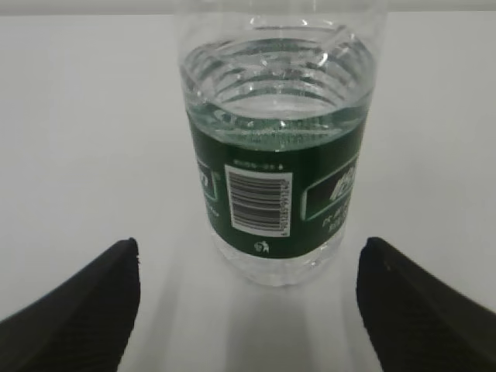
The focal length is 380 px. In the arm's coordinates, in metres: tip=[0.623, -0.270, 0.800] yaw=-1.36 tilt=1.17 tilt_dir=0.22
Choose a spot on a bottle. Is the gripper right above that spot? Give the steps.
Bottle: pixel (280, 154)
Where the gripper would land: (247, 307)
Gap right in the picture ≈ 0.011 m
Gap up in the picture ≈ 0.013 m
Picture right, in the arm's axes = (cos(yaw), sin(yaw)) = (cos(-1.36), sin(-1.36)) = (0.209, -0.978)
Picture up, in the arm's axes = (-sin(yaw), cos(yaw)) = (0.978, 0.209)
Move = gap right * picture right + gap up * picture up = 0.011 * (0.209, -0.978) + 0.013 * (0.978, 0.209) = (0.015, -0.008) m
Goal = tip + move = (0.623, -0.270) + (0.015, -0.008) = (0.638, -0.278) m
Length of the move = sqrt(0.015^2 + (-0.008)^2) = 0.017 m
Lined up (within 0.02 m)? 0.017 < 0.02, so yes
